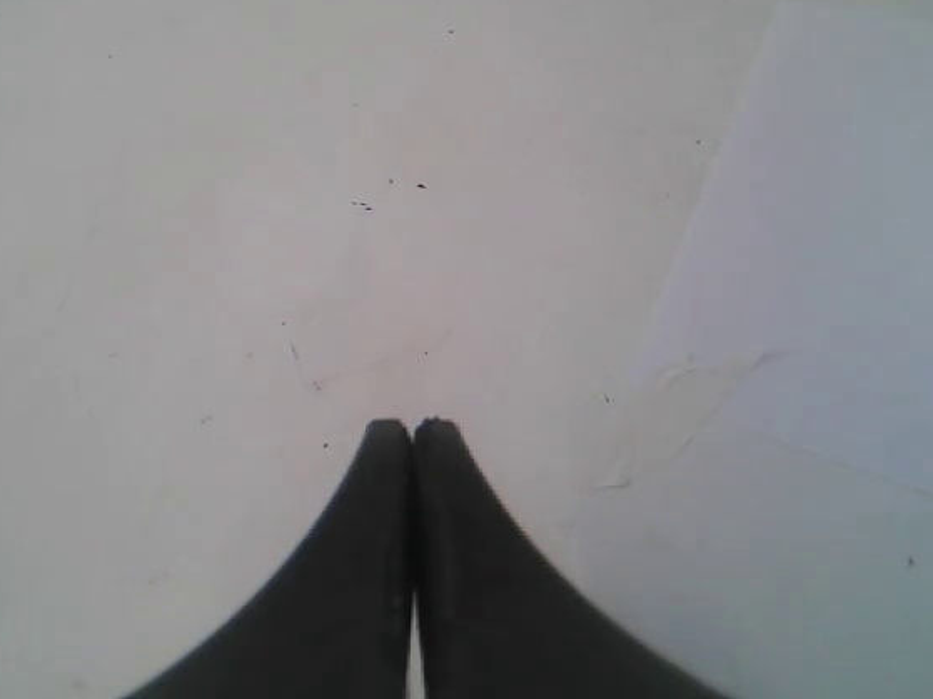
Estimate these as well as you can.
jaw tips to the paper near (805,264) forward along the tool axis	0.158 m.
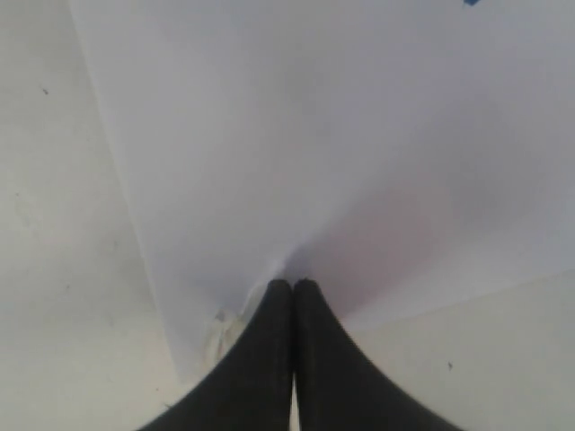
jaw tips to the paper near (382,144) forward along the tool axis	0.020 m.
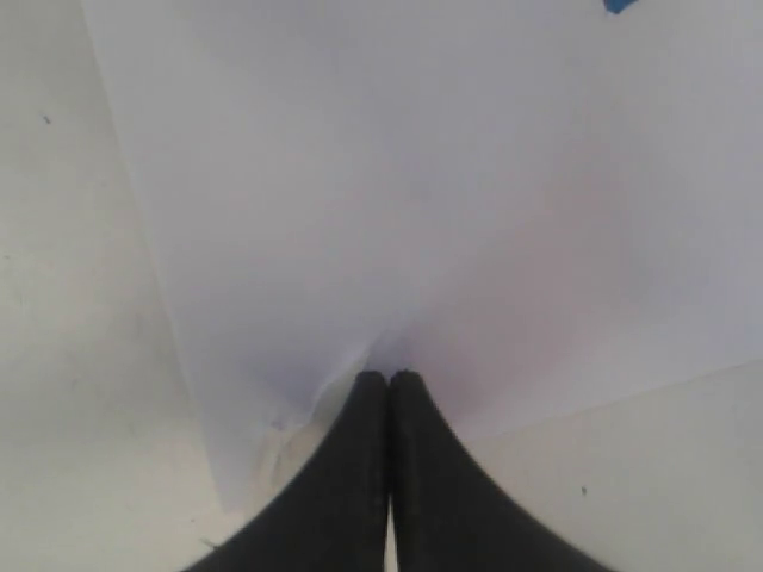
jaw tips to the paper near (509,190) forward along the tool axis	0.021 m.
